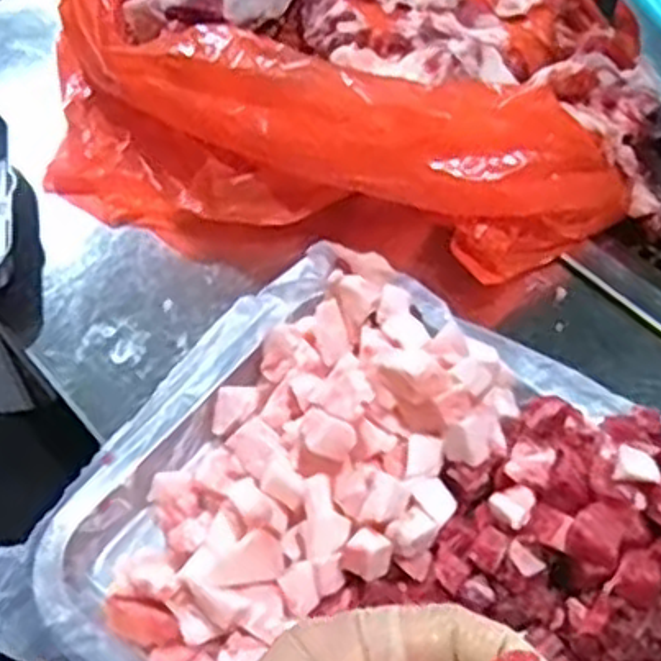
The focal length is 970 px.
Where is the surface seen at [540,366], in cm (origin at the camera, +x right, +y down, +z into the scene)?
(9.2, 1.6, 42.5)

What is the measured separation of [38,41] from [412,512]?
395 mm

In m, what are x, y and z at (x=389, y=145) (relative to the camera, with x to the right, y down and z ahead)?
(0.027, -0.084, 0.441)

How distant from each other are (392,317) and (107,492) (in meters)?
0.14

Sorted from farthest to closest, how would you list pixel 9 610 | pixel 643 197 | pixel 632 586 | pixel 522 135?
pixel 643 197
pixel 522 135
pixel 9 610
pixel 632 586

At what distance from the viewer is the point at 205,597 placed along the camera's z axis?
35.3 centimetres

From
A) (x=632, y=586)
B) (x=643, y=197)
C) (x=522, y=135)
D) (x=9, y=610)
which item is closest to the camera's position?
(x=632, y=586)

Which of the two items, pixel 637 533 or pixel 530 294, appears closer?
pixel 637 533

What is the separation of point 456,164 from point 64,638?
0.26 m

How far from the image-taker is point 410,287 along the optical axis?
0.45m

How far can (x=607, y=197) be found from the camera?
475 millimetres

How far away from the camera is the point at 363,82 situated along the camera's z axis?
17.26 inches

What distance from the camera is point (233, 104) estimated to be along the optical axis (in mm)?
462

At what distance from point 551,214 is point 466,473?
0.476 ft

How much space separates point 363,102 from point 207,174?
0.09 metres

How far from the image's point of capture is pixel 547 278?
1.576ft

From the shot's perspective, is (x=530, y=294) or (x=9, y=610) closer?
(x=9, y=610)

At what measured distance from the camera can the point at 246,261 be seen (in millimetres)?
518

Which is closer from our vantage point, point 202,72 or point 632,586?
point 632,586

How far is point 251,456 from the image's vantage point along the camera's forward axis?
385 millimetres

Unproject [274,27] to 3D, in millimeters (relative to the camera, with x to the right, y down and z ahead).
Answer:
(-33, -180, 573)

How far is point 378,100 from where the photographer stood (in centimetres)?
43.8

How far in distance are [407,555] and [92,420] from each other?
157mm
